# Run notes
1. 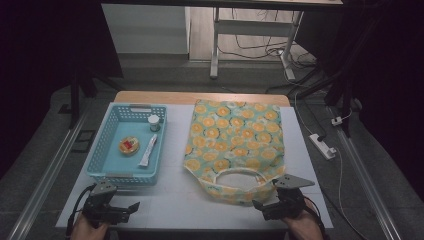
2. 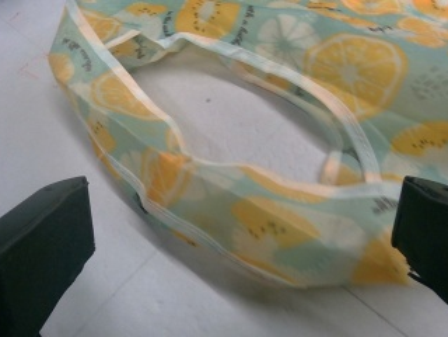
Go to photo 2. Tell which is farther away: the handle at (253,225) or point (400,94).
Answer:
Point (400,94)
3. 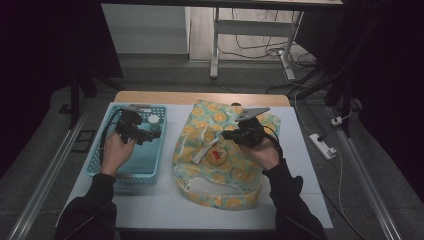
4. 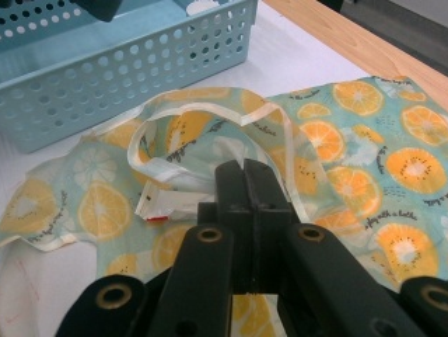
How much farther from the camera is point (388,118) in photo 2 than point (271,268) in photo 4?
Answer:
72 mm
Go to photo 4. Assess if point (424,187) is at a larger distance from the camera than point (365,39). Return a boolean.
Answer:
False
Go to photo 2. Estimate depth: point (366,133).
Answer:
Roughly 160 mm
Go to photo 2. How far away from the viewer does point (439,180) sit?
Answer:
Roughly 153 mm
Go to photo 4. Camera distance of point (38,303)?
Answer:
Roughly 214 mm
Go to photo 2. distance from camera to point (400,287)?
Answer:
Roughly 142 mm
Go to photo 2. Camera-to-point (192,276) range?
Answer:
Roughly 148 mm
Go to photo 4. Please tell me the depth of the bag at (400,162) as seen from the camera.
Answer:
Roughly 273 mm
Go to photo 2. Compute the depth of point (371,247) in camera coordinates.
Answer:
Roughly 103 mm
